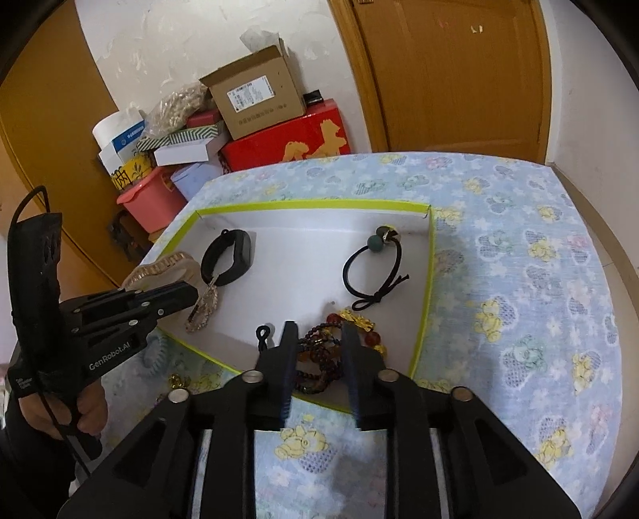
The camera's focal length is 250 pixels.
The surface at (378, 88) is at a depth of 26 inches.
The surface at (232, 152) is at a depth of 28 inches.
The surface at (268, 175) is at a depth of 14 inches.
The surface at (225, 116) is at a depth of 24 inches.
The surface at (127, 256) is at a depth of 29 inches.
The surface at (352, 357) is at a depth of 4 inches.
